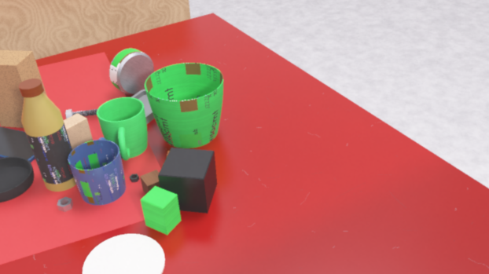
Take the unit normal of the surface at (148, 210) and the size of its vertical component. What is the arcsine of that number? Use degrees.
0 degrees
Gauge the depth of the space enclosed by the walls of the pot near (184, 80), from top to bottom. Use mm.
94 mm
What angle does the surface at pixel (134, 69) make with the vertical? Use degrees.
0 degrees
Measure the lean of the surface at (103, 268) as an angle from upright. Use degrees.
90 degrees
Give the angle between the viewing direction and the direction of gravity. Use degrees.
55 degrees
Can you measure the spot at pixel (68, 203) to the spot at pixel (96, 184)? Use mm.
57 mm
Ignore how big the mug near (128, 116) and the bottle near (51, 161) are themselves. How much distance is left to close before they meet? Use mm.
57 mm
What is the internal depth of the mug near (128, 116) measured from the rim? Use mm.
68 mm
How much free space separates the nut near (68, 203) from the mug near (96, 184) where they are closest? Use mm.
14 mm
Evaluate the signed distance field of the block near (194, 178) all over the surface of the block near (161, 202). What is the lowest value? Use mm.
7 mm
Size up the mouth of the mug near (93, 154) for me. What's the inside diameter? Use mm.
70 mm
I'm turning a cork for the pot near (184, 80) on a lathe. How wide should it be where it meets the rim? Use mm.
124 mm
